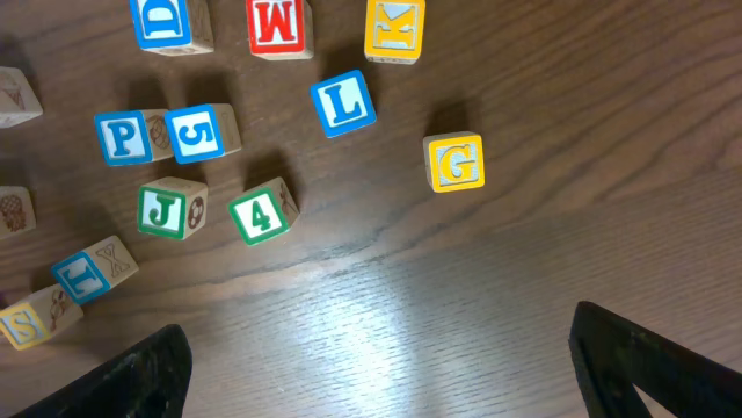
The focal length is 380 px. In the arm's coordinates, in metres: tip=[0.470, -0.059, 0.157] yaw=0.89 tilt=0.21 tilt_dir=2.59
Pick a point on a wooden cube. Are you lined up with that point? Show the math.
Wooden cube: pixel (174, 197)
Where the gripper would land: (375, 206)
Gap right in the image ≈ -0.122 m
Gap up in the image ≈ 0.011 m
Image right, in the arm's axes = (cos(yaw), sin(yaw)) = (cos(0.89), sin(0.89)) = (0.629, 0.777)
Image up, in the arm's axes = (-sin(yaw), cos(yaw)) = (-0.777, 0.629)
Move = gap right × image right + gap up × image up = -0.122 × (0.629, 0.777) + 0.011 × (-0.777, 0.629) = (-0.085, -0.088) m
Goal = tip + move = (0.470, -0.059) + (-0.085, -0.088) = (0.385, -0.147) m
Length of the move = √((-0.085)² + (-0.088)²) = 0.122 m
Lined up (within 0.02 m)? 0.122 ≥ 0.02, so no
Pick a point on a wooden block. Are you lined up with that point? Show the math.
Wooden block: pixel (455, 155)
Where the gripper would land: (375, 206)
Gap right in the image ≈ 0.045 m
Gap up in the image ≈ 0.038 m
Image right, in the arm's axes = (cos(yaw), sin(yaw)) = (cos(0.89), sin(0.89)) = (0.629, 0.777)
Image up, in the arm's axes = (-sin(yaw), cos(yaw)) = (-0.777, 0.629)
Move = gap right × image right + gap up × image up = 0.045 × (0.629, 0.777) + 0.038 × (-0.777, 0.629) = (-0.001, 0.059) m
Goal = tip + move = (0.470, -0.059) + (-0.001, 0.059) = (0.469, 0.000) m
Length of the move = √((-0.001)² + 0.059²) = 0.059 m
Lined up (within 0.02 m)? 0.059 ≥ 0.02, so no
